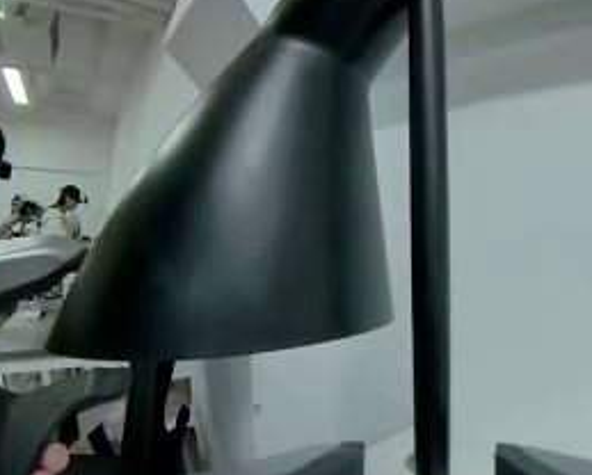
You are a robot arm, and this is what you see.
Question: How far is it from the lamp stem near (428,263) over to the spot at (497,69)? Use a full sentence.
Answer: The direct distance between the lamp stem near (428,263) and the spot at (497,69) works out to 20.6 inches.

Question: Tell me how far into the scene the lamp stem near (428,263) sits, measured from the camera. Use a full sentence.
Answer: The lamp stem near (428,263) lies at roughly 3.5 inches from the camera.

Question: Say which is more distant from the camera: the spot at (540,172) or the spot at (110,110). Use a full sentence.
Answer: Out of the spot at (540,172) and the spot at (110,110), the one further from the camera is the spot at (110,110).

Question: Need the closer of the spot at (497,69) and the spot at (300,218) to the camera. Use a full sentence.
Answer: Between the spot at (497,69) and the spot at (300,218), the lens is nearest to the spot at (300,218).

